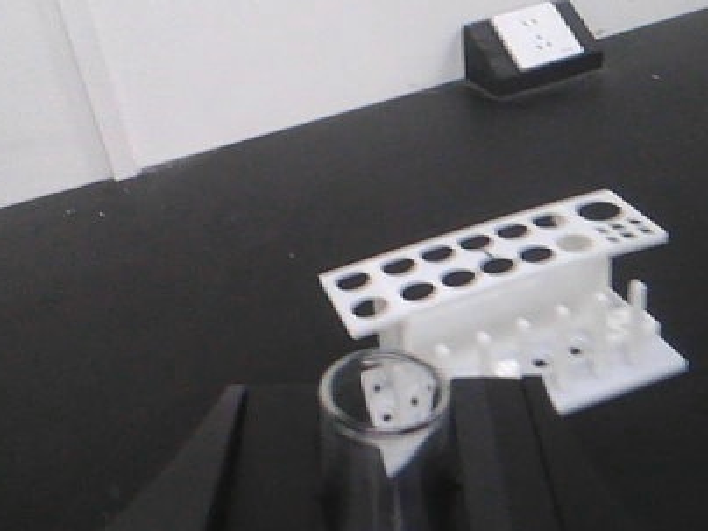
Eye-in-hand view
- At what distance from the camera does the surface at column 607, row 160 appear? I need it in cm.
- Roughly 85.2 centimetres.
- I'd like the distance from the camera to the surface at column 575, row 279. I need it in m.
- It's 0.563 metres away.
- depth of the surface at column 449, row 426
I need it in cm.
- It's 10.5 centimetres away.
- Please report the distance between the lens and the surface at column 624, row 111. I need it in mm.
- That's 940 millimetres.
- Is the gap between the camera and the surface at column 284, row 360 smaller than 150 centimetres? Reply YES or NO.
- YES
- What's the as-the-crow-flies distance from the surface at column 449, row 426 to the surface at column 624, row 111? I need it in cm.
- Straight line: 90.3 centimetres.
